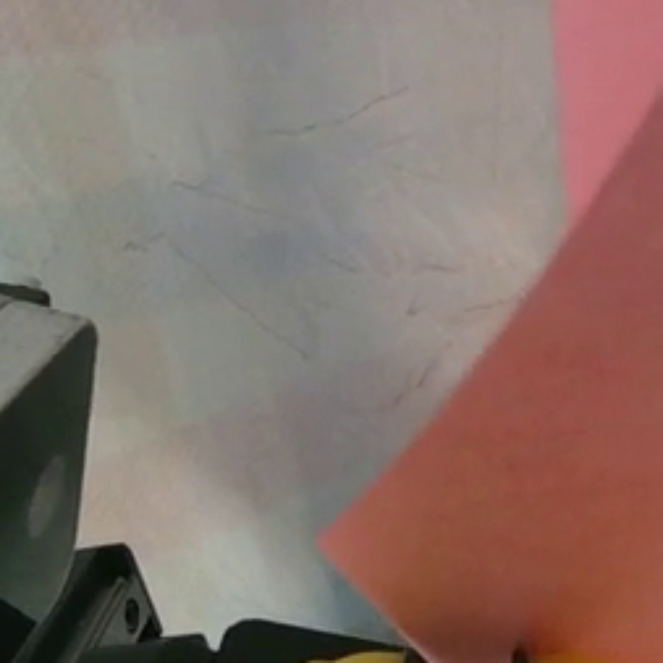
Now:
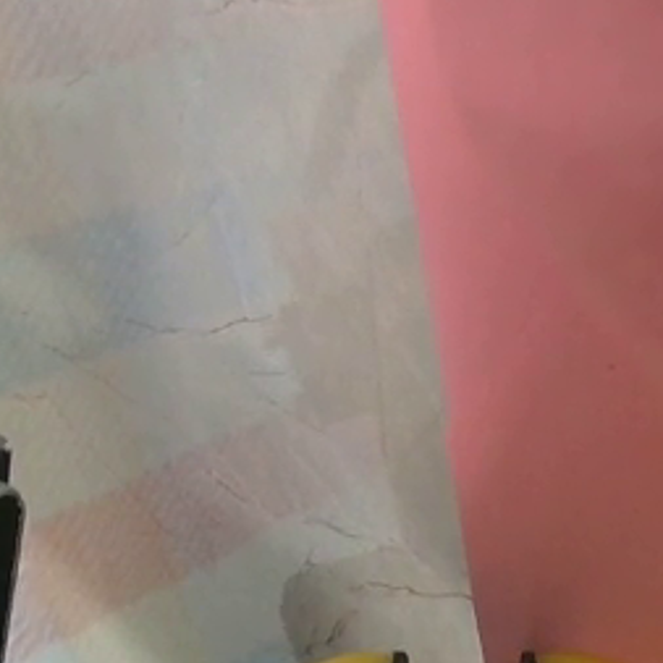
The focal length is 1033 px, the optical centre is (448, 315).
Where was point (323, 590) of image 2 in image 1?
[413, 345]
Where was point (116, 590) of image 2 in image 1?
[201, 423]
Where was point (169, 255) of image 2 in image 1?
[311, 74]
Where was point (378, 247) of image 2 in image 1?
[500, 21]
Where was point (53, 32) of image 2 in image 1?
out of view
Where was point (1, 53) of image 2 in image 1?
out of view
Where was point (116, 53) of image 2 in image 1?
out of view
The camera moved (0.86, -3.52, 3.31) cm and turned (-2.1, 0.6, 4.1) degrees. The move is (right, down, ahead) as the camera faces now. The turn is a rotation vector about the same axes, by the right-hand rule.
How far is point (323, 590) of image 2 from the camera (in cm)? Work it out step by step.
In image 1: (413, 345)
Lens distortion: small
Corrected for the turn = (413, 345) rotated by (2.1, -0.6, -4.1) degrees = (403, 310)
Parallax in y = 310 − 590 = -280 px
Pixels from centre = 310 − 315 = -5 px
Depth = (focal length × move down − pixels from centre × move ahead) / parallax = (1033 × (-3.52) − (-5) × 3.31) / (-280) = (-3636.16 − (-16.55)) / (-280) = -3619.61 / (-280) = 12.9 cm
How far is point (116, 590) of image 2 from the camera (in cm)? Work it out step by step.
In image 1: (201, 423)
Lens distortion: small
Corrected for the turn = (201, 423) rotated by (2.1, -0.6, -4.1) degrees = (197, 403)
Parallax in y = 403 − 590 = -187 px
Pixels from centre = 403 − 315 = 88 px
Depth = (focal length × move down − pixels from centre × move ahead) / parallax = (1033 × (-3.52) − 88 × 3.31) / (-187) = (-3636.16 − 291.28) / (-187) = -3927.44 / (-187) = 21.0 cm
